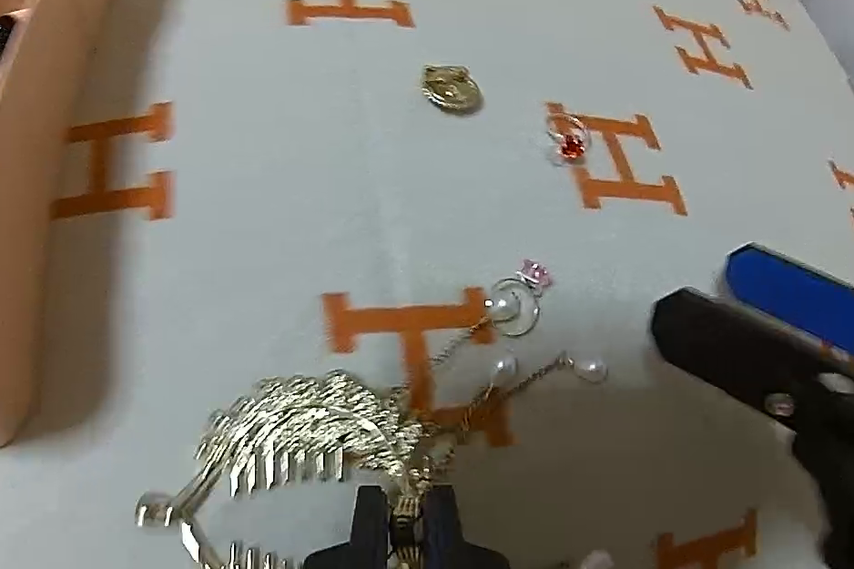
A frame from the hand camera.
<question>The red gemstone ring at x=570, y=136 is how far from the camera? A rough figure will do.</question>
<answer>173 millimetres or so.</answer>
